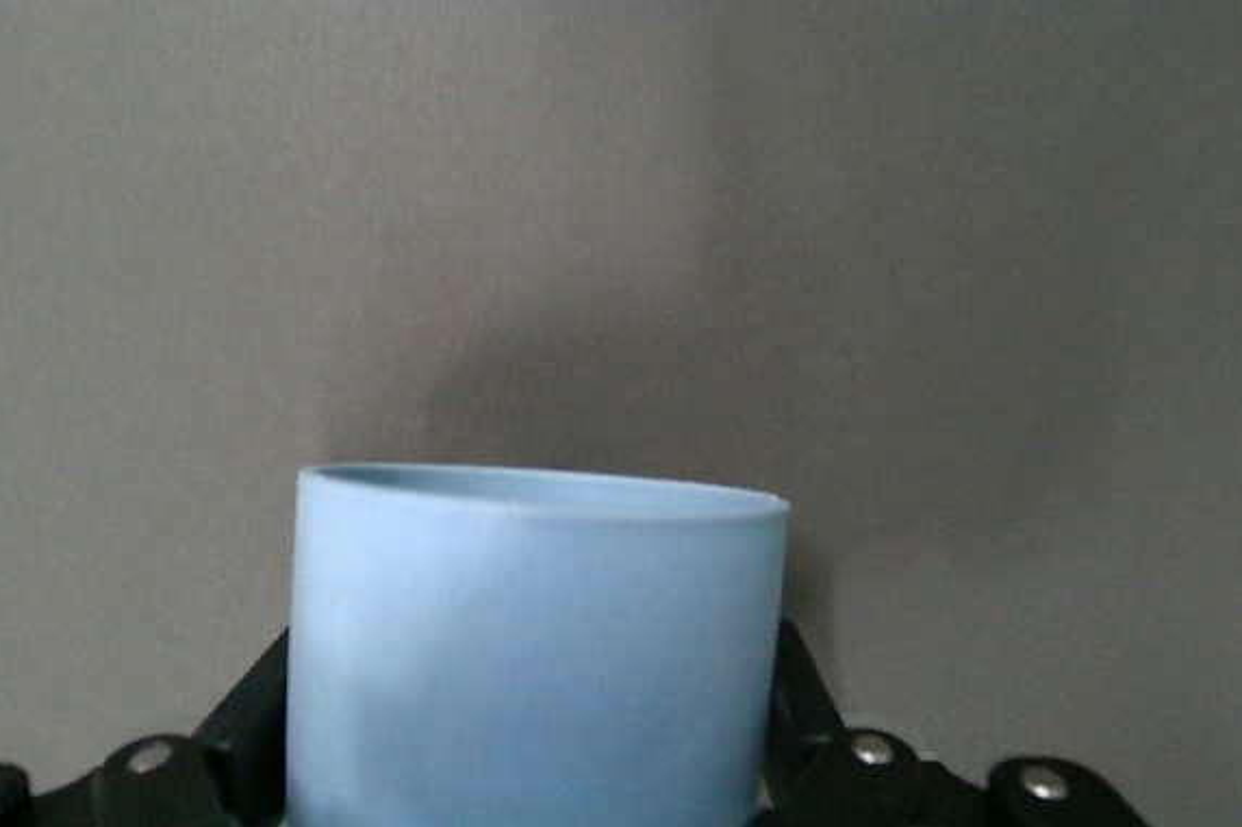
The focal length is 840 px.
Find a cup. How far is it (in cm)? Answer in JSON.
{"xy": [533, 654], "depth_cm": 10.9}
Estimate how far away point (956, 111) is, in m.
0.173
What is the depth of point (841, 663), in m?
0.171
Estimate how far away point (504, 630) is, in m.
0.110
